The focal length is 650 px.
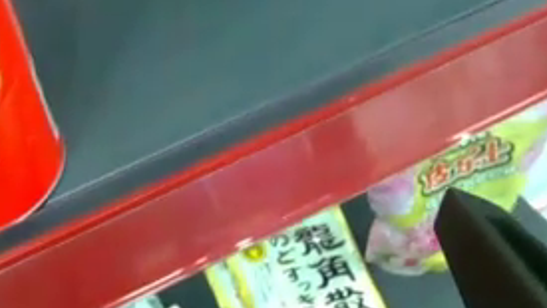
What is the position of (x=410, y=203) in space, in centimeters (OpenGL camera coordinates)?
(11.2, -4.4, -59.3)

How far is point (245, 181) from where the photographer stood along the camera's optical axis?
241mm

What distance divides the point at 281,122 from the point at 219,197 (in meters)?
0.034

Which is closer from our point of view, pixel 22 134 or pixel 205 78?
pixel 22 134

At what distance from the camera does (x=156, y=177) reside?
22.4cm

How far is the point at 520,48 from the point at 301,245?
39.5 centimetres

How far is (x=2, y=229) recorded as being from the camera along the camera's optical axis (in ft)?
0.669

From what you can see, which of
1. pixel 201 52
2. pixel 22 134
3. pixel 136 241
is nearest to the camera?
pixel 22 134

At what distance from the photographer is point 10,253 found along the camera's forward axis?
202mm

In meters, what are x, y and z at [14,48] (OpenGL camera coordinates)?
(-0.073, 0.030, -0.180)

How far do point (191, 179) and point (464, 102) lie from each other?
11.4 centimetres

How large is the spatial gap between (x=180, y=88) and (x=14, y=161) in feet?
0.248

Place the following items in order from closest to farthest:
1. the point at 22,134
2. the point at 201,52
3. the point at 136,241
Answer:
the point at 22,134
the point at 136,241
the point at 201,52

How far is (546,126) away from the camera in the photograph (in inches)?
23.66

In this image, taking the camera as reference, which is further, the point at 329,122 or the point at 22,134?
the point at 329,122

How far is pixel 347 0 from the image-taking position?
0.281m

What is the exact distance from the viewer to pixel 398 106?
0.859 ft

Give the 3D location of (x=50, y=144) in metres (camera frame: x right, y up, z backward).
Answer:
(-0.073, 0.004, -0.210)

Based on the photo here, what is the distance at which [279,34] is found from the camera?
0.881 feet

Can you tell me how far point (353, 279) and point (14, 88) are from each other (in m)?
0.492

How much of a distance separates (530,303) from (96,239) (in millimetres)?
146

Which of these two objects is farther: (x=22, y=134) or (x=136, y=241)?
(x=136, y=241)

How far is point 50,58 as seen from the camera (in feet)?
0.853
